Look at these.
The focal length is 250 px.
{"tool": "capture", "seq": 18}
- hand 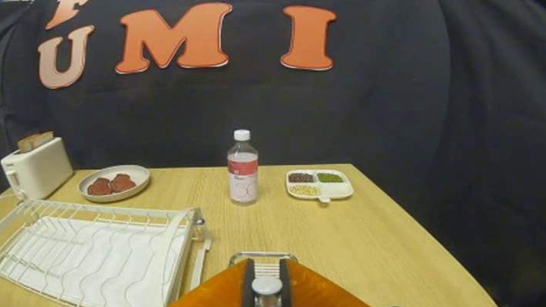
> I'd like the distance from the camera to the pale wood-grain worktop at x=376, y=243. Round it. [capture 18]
It's about 39 centimetres away.
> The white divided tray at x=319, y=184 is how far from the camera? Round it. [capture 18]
It's about 58 centimetres away.
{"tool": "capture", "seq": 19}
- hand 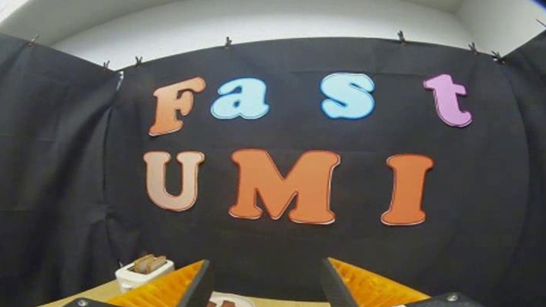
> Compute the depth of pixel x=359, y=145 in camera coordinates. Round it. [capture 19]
Somewhere near 72 centimetres.
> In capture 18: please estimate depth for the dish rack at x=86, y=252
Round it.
That's 30 centimetres.
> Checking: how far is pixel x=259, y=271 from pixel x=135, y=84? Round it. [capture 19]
102 centimetres or so.
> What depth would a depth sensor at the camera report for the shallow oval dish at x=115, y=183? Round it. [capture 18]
Maybe 54 centimetres.
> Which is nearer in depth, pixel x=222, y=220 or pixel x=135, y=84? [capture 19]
That would be pixel x=222, y=220.
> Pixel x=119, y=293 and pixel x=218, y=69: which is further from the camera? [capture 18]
Pixel x=218, y=69 is the more distant one.
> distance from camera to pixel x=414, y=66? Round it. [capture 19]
72 centimetres from the camera.
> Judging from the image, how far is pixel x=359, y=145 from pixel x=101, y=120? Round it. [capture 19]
Roughly 106 centimetres.
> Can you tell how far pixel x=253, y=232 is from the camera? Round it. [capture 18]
Depth: 42 centimetres.
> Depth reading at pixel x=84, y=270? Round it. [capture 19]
Maybe 75 centimetres.
